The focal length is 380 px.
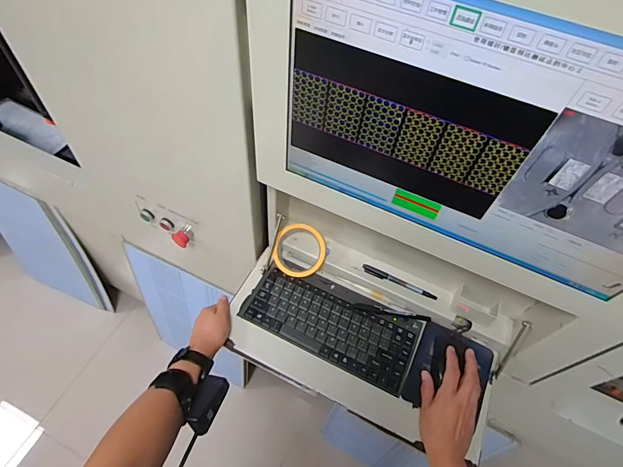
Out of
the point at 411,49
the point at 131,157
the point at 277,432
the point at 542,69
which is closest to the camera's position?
the point at 542,69

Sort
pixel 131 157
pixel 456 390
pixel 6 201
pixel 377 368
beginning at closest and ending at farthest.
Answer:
pixel 456 390 → pixel 377 368 → pixel 131 157 → pixel 6 201

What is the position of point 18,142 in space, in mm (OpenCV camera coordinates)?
(-865, -270, 1117)

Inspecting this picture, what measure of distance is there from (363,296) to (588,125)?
44.4 centimetres

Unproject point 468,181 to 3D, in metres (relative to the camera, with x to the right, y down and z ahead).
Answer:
(0.164, -0.054, 0.396)

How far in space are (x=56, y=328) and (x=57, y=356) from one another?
108 millimetres

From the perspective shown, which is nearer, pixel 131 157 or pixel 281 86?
pixel 281 86

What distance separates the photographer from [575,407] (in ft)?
2.30

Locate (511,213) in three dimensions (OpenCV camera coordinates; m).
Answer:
(0.212, -0.021, 0.400)

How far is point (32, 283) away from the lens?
154.9 cm

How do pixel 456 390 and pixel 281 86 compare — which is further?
pixel 456 390

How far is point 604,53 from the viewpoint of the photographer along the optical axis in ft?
0.87

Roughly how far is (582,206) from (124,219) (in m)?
1.25

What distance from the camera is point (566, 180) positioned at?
34.6 centimetres

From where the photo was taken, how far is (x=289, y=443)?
1.28 metres

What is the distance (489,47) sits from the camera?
0.29 meters

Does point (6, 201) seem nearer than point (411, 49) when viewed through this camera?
No

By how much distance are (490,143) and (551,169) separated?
59 mm

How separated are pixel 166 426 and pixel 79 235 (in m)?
1.05

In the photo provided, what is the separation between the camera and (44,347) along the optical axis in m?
1.47

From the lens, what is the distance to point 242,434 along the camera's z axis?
1.29 m

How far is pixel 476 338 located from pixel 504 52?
504 mm

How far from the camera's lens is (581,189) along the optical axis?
34.6 centimetres
